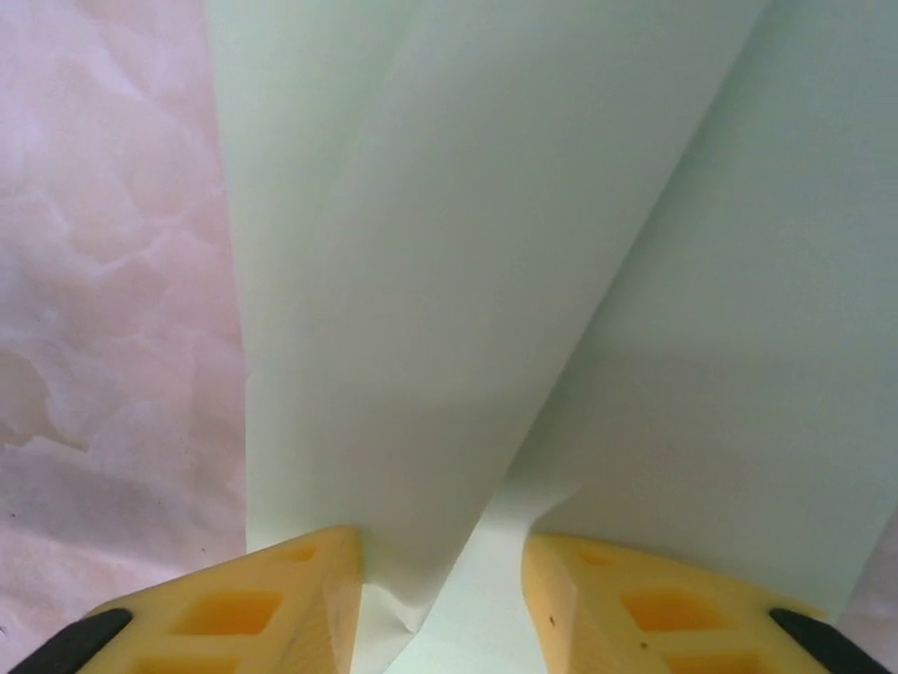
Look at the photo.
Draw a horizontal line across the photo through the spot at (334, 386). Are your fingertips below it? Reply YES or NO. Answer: YES
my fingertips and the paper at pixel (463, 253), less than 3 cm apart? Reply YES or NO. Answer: NO
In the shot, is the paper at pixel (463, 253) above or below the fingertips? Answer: above
